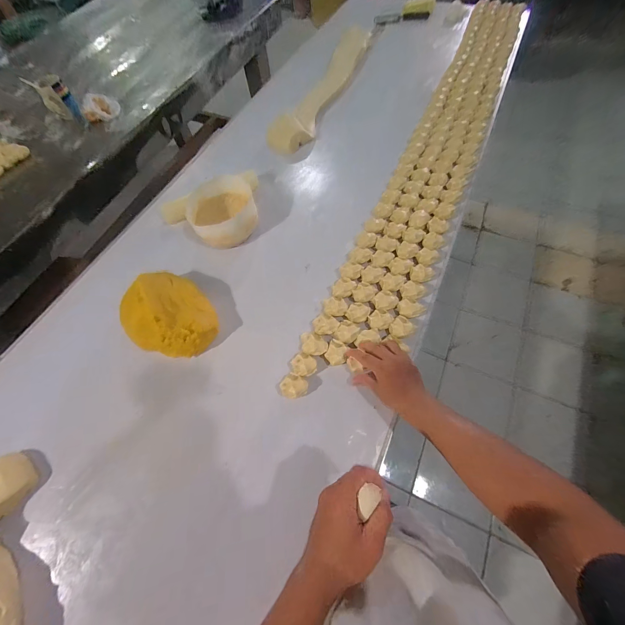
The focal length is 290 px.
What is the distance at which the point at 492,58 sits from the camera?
1.03 m

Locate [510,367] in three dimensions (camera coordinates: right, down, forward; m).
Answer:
(0.943, 0.262, 1.371)

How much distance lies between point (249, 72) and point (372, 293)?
1526 millimetres

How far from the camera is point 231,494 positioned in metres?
0.51

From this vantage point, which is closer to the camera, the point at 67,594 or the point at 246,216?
the point at 67,594

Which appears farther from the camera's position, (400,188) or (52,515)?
(400,188)

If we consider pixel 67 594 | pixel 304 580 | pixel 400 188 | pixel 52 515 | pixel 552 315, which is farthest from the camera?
pixel 552 315

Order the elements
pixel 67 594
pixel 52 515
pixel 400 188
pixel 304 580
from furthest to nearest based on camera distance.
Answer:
pixel 400 188
pixel 52 515
pixel 67 594
pixel 304 580

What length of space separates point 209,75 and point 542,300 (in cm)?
183.2

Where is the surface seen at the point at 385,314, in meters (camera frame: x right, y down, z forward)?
(0.155, 0.003, 0.616)

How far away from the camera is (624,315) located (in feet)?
4.36

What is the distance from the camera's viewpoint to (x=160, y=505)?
50.6 cm

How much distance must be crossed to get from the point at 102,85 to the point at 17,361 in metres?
1.20

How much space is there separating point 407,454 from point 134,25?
2.44m

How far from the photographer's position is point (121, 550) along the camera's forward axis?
1.567 ft

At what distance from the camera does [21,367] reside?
62.8 cm

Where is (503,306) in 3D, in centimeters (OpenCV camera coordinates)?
(100.9, -3.3, 152.4)

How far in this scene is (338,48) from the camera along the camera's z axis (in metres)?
1.14

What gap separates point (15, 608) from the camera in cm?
41.7

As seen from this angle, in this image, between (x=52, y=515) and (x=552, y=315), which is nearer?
(x=52, y=515)

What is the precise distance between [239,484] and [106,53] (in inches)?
74.35

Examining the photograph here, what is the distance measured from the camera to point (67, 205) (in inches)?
34.22

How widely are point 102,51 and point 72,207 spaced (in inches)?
39.97
